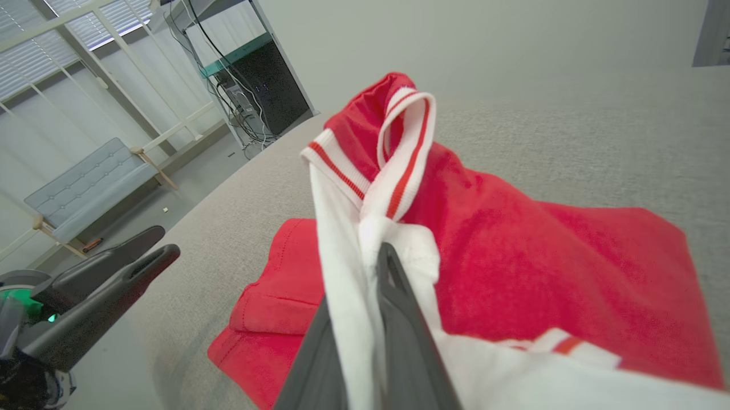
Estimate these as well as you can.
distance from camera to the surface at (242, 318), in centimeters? approximately 20.1 cm
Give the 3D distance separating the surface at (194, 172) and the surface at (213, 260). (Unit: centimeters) approximately 198.9 cm
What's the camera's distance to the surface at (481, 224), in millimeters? approximately 134 mm
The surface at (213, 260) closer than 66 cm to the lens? yes
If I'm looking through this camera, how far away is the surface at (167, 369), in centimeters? approximately 22.9 cm
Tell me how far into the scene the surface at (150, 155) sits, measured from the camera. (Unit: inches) approximately 80.4 in
